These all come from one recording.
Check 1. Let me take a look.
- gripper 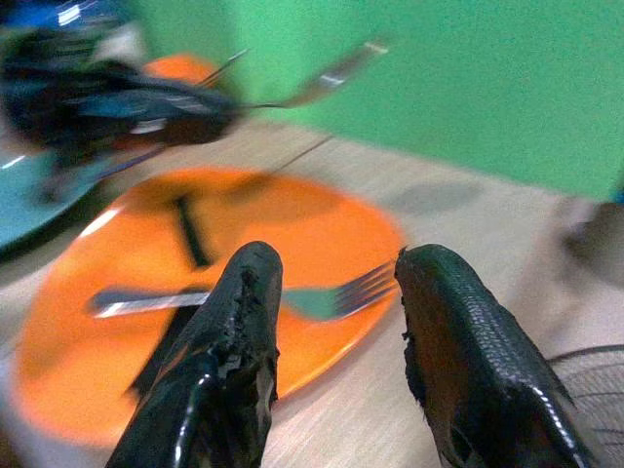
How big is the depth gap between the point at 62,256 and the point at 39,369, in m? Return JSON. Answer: {"value_m": 0.070}
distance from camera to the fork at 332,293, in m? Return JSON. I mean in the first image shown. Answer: {"value_m": 0.238}
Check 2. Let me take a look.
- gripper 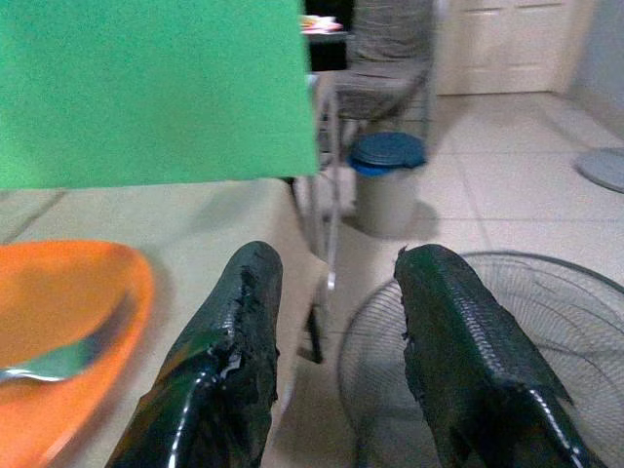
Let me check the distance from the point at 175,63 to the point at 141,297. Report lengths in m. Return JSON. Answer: {"value_m": 0.187}
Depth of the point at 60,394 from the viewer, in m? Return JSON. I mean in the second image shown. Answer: {"value_m": 0.193}
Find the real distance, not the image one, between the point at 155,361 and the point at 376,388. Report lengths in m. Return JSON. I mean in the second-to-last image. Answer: {"value_m": 0.121}
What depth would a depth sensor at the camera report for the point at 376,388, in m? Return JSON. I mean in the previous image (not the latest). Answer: {"value_m": 0.202}
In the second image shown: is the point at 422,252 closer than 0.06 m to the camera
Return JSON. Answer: {"value": false}
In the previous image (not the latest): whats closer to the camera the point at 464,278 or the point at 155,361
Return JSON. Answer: {"value": "point at 464,278"}
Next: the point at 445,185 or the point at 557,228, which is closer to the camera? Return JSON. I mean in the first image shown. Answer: {"value": "point at 557,228"}
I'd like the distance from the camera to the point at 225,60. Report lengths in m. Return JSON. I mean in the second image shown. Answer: {"value_m": 0.306}
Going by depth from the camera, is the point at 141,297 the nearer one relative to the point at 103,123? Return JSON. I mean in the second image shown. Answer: {"value": true}
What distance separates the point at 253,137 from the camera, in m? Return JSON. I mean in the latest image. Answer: {"value_m": 0.342}
